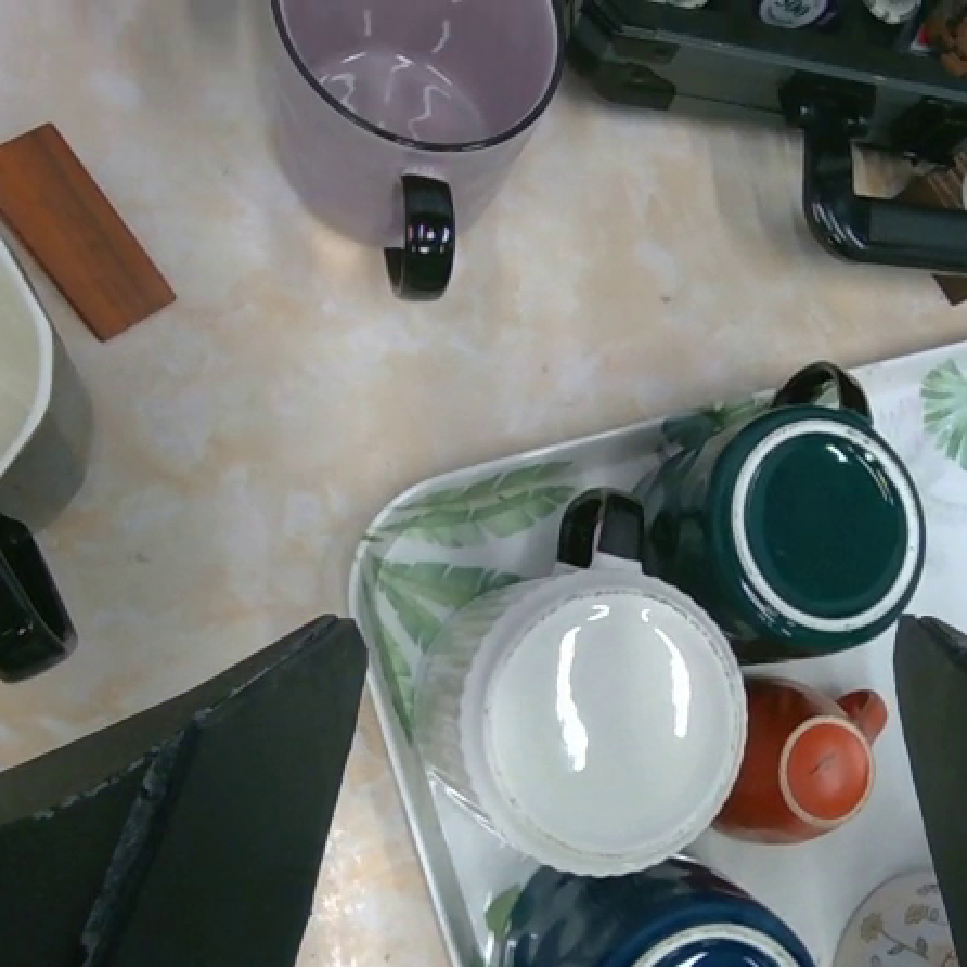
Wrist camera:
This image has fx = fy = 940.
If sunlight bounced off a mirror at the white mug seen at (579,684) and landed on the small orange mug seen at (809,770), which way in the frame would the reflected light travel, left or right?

Right

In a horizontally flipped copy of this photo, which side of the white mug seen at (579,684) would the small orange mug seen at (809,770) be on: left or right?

Left

